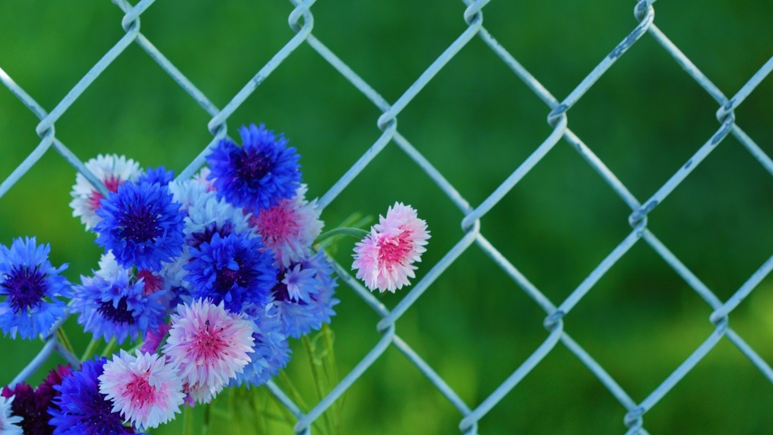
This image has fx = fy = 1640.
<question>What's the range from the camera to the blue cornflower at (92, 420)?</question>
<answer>roughly 67.5 cm</answer>
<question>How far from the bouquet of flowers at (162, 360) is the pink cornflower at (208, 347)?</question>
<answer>roughly 1.9 cm</answer>
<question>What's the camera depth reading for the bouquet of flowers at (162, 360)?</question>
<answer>roughly 66.9 cm</answer>
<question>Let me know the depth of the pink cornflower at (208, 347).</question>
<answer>roughly 66.8 cm</answer>
